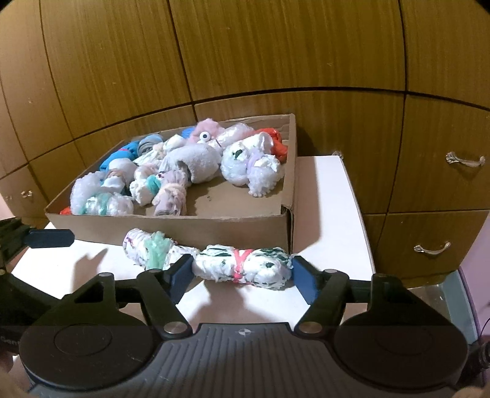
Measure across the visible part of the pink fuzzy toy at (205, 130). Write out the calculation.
Real size ~ 4.6 cm
Edge pixels: (188, 138), (219, 124)
Apparent size = sqrt((219 - 188)**2 + (138 - 124)**2) = 34 px
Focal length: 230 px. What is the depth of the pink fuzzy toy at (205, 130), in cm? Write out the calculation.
Depth = focal length * real size / apparent size = 230 * 4.6 / 34 = 31.1 cm
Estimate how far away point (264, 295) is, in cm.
14.4
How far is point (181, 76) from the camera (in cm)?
29.5
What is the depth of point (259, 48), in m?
0.25
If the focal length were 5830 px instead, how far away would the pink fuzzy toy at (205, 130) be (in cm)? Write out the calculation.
Depth = focal length * real size / apparent size = 5830 * 4.6 / 34 = 788.8 cm
